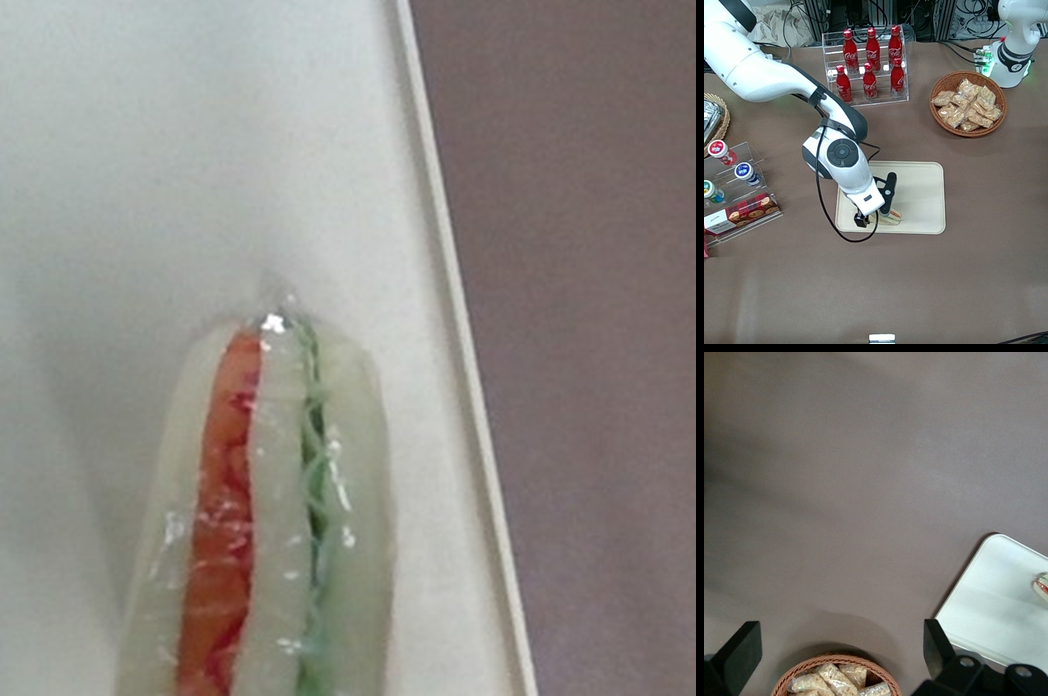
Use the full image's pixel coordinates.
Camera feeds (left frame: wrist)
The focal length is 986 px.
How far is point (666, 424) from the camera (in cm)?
27.4
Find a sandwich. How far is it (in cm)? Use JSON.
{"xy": [263, 653], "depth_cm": 18.4}
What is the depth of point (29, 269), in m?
0.258
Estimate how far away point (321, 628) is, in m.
0.194
